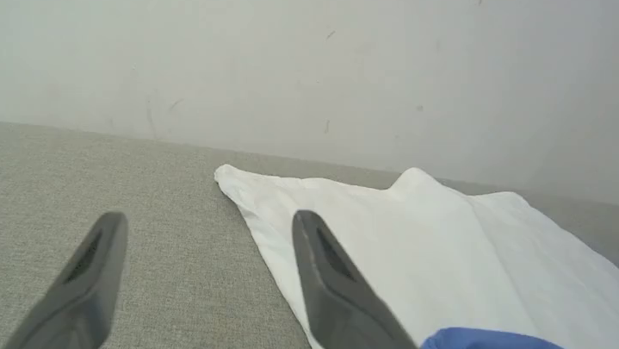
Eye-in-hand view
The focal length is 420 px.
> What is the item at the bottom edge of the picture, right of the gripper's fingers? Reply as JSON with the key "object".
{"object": "something blue, only partly in view"}
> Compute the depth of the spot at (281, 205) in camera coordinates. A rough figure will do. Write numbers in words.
three hundred sixty-eight millimetres
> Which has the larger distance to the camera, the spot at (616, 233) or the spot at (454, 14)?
the spot at (454, 14)
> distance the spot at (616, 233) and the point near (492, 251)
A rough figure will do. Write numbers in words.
one hundred ninety-four millimetres
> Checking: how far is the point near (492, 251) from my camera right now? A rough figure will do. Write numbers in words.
three hundred forty-nine millimetres
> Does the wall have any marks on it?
Yes, a few small scuffs.
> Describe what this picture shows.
A gripper's two dark fingers reach over a grey textured surface where a white cloth is spread out, with a bit of something blue at the bottom and a plain pale wall behind.
